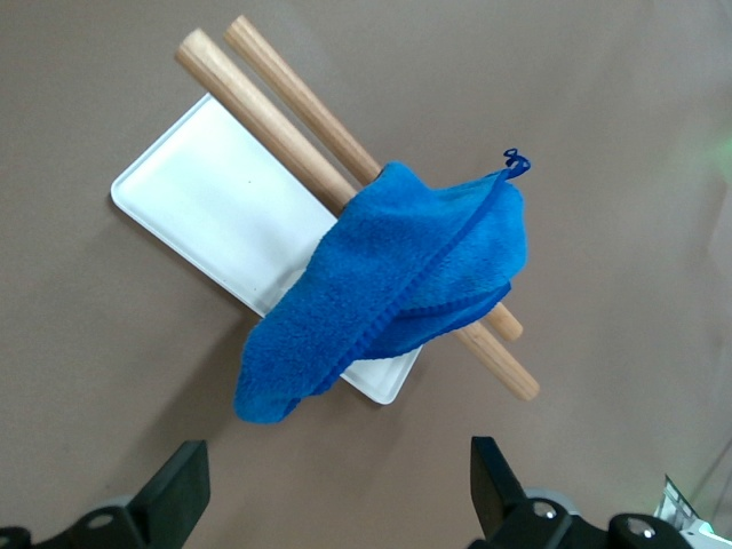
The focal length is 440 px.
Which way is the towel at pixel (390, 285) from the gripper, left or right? right
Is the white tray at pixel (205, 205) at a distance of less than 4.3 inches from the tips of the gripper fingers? No
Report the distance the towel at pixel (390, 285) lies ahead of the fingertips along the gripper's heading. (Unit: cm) 1.1
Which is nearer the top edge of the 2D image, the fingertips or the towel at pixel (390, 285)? The towel at pixel (390, 285)
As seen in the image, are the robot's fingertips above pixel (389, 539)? Yes
